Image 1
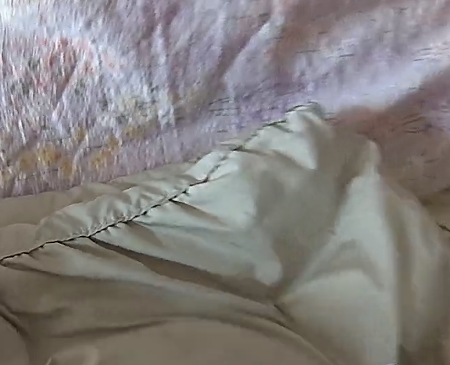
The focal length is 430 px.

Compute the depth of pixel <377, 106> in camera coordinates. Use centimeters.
Pixel <377, 106> sits about 20.6 centimetres away.
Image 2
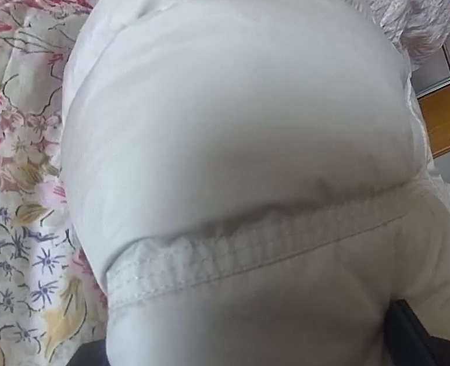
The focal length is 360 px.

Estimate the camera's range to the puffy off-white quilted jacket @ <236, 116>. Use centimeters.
Close to 9.2 centimetres.
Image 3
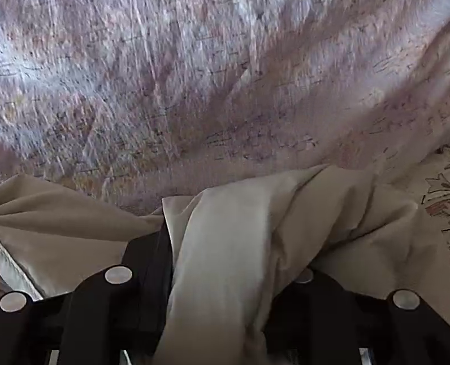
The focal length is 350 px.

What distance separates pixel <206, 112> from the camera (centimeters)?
19.6 centimetres, roughly.
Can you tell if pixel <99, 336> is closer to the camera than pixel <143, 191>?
Yes.
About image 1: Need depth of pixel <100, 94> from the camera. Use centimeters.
The camera is 18.9 centimetres from pixel <100, 94>.
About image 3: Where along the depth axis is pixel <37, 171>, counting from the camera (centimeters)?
About 20.5 centimetres from the camera.
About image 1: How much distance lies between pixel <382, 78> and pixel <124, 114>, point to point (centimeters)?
Close to 13.0 centimetres.
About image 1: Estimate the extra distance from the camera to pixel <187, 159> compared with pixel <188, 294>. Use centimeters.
Estimated 7.0 centimetres.
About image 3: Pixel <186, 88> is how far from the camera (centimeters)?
It's 18.5 centimetres away.
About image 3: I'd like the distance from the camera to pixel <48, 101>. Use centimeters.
Close to 18.2 centimetres.
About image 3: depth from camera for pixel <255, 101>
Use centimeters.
Roughly 19.8 centimetres.
